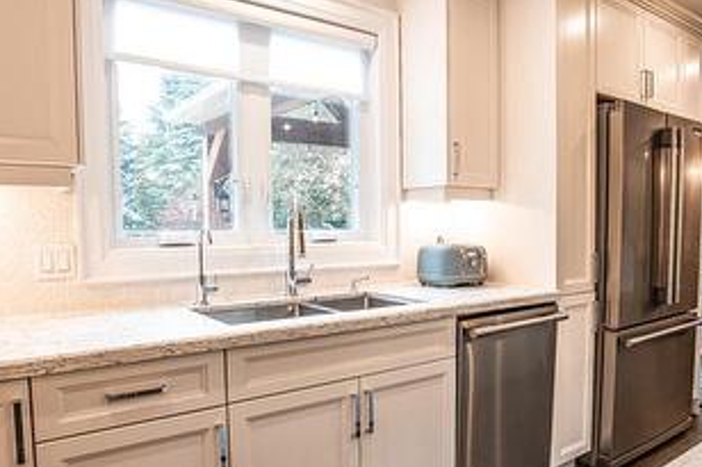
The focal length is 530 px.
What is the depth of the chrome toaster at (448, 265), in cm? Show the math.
Opposite edges: (416, 264), (487, 264)
Physical size: about 33.3 cm
Apparent size = 487 - 416 = 71 px
Depth = focal length * physical size / apparent size = 530 * 33.3 / 71 = 248.6 cm
